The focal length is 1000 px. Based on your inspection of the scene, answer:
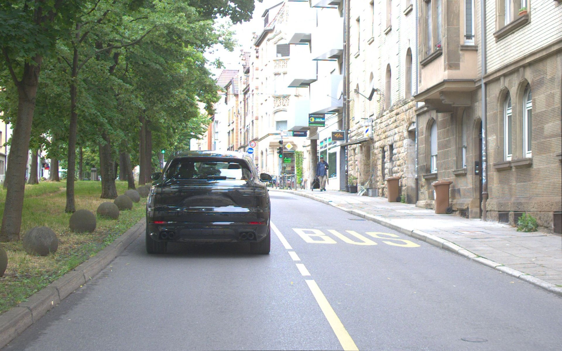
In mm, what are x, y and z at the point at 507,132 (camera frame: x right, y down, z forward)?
(5483, -941, 24052)

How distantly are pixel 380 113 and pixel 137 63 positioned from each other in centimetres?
1740

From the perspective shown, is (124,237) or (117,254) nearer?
(117,254)

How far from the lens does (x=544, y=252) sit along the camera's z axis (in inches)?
667

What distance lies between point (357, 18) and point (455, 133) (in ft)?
73.2

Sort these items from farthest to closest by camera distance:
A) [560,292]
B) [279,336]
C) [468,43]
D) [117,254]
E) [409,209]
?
[409,209] → [468,43] → [117,254] → [560,292] → [279,336]

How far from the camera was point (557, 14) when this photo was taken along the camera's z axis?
2034 centimetres

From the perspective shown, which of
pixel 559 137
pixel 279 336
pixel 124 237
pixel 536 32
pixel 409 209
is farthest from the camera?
pixel 409 209

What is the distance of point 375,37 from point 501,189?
2231 cm

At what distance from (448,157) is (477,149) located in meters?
3.45

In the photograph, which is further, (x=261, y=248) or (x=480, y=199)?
(x=480, y=199)

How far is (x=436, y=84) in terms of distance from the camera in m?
28.2

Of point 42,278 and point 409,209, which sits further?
point 409,209

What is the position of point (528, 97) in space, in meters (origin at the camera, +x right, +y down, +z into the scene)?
(5.59, -1.65, 22.49)

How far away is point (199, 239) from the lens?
1488cm

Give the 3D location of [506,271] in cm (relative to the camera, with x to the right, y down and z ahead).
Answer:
(340, 148, 1502)

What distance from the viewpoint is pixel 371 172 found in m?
47.3

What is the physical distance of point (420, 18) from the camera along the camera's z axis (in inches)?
1411

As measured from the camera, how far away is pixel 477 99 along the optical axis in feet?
86.9

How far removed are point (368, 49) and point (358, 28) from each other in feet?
12.1

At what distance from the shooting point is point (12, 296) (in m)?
9.73

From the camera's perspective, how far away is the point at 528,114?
22519 millimetres

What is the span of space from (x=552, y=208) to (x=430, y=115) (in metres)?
12.6
